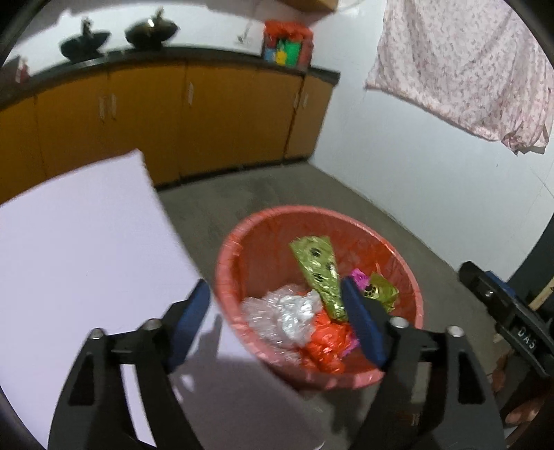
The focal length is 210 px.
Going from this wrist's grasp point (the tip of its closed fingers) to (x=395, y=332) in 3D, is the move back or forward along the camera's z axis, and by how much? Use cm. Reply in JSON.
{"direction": "back", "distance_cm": 6.5}

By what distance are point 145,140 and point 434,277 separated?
1767 mm

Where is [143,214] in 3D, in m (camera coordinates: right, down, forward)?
(-0.173, -0.013, 0.239)

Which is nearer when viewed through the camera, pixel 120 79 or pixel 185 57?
pixel 120 79

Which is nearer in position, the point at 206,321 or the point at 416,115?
the point at 206,321

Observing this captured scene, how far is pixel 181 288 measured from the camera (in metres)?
0.181

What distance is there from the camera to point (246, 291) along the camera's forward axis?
31.4 cm

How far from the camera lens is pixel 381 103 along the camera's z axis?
118.0cm

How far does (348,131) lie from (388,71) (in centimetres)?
58.5

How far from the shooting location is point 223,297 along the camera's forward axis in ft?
0.639

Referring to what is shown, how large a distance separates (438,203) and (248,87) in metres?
1.391

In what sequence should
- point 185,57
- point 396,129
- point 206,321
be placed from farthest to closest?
point 396,129, point 185,57, point 206,321

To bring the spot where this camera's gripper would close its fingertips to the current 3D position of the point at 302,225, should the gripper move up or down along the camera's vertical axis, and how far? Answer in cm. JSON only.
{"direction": "up", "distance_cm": 3.3}

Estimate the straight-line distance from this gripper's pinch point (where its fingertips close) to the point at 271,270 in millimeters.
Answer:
246

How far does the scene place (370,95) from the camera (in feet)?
3.989

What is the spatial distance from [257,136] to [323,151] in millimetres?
659

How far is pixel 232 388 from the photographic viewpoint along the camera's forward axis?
0.413 feet

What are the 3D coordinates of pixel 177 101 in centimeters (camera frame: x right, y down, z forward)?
(-47.5, -59.1, 81.6)

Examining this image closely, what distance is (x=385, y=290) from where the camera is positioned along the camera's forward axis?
0.224 meters

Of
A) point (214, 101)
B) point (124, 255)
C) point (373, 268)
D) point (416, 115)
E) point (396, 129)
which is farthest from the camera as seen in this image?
point (396, 129)

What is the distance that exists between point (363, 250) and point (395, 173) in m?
1.239

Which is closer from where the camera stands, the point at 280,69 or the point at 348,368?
the point at 348,368

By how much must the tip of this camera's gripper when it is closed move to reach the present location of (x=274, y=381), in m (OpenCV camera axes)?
(-0.002, 0.090, 0.005)

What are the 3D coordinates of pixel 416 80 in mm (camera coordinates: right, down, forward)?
(908, -940, 921)

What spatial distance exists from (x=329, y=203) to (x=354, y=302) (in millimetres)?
1325

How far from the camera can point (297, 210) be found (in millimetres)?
340

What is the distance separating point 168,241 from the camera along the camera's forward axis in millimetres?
216
